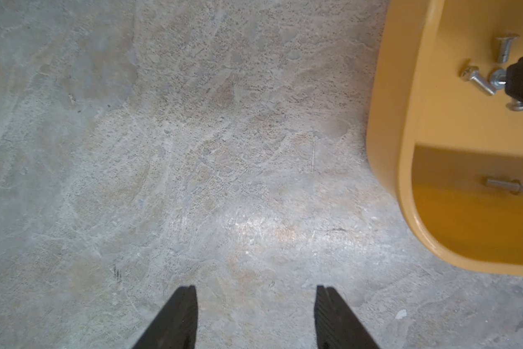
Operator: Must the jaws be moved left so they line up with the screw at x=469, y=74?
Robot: no
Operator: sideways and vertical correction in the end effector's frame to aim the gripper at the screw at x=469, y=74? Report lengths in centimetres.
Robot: Right 12.8 cm / up 4.4 cm.
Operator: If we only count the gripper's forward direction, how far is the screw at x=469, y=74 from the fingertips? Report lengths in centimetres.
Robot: Approximately 10.5 cm.
